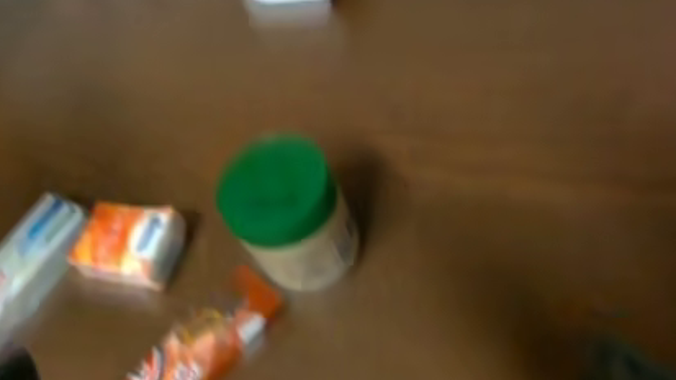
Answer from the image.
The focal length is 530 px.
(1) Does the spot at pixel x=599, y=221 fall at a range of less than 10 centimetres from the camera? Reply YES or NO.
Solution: NO
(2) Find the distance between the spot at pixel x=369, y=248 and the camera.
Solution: about 33.4 centimetres
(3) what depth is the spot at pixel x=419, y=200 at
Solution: about 34.4 centimetres
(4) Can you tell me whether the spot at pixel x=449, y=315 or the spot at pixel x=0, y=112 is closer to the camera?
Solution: the spot at pixel x=449, y=315
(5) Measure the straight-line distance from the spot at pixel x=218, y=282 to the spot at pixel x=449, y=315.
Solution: about 14.9 centimetres
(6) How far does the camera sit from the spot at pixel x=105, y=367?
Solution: about 33.2 centimetres
